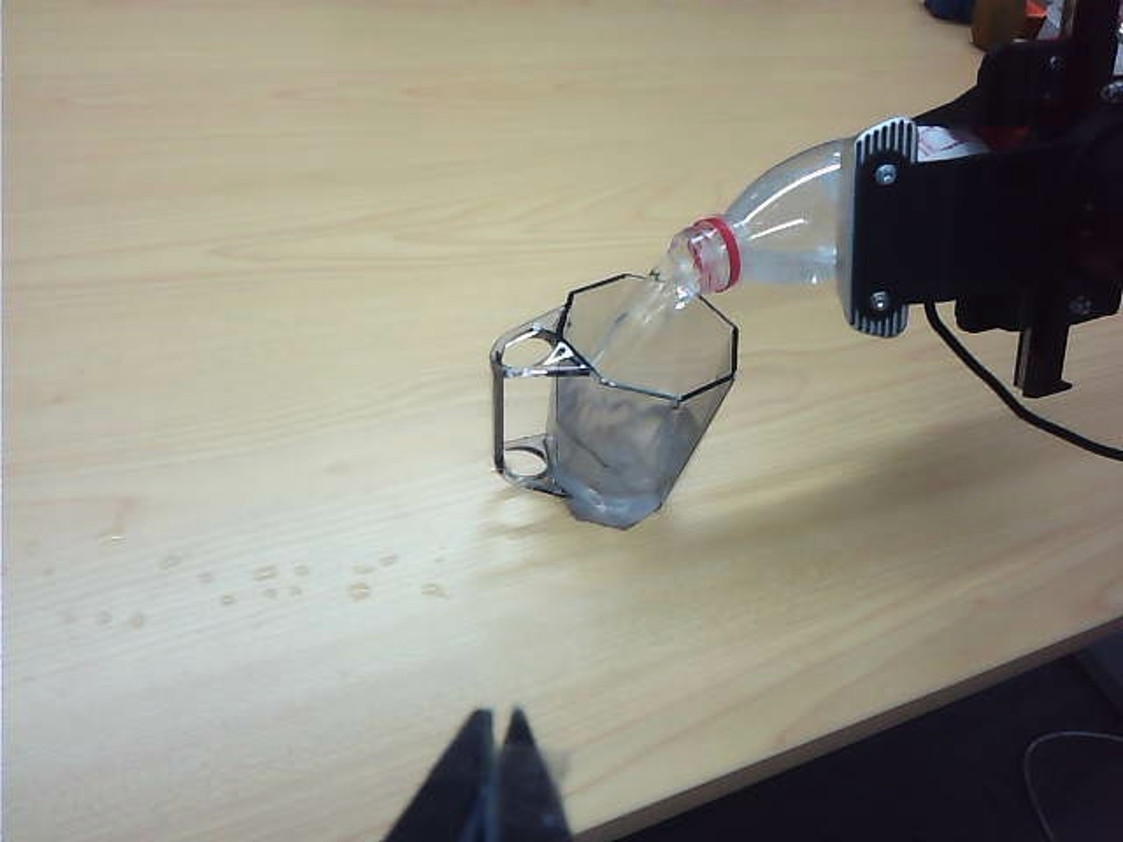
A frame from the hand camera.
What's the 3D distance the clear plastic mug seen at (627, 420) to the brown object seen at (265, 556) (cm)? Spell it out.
Seventeen centimetres.
